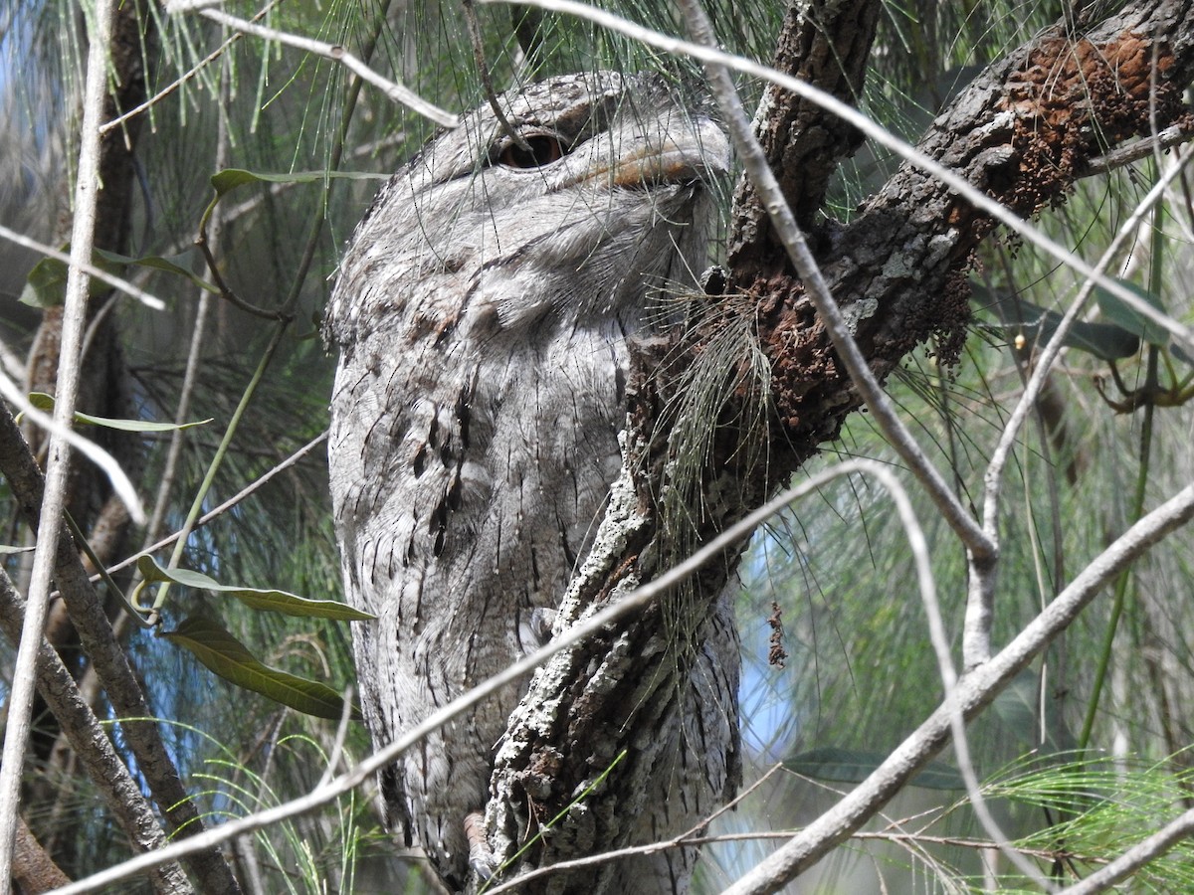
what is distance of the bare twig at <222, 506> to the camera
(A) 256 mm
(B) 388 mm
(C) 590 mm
C
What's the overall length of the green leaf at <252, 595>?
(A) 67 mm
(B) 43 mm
A
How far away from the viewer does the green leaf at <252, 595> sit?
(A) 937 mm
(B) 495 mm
B
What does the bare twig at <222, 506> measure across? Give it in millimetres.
3 mm
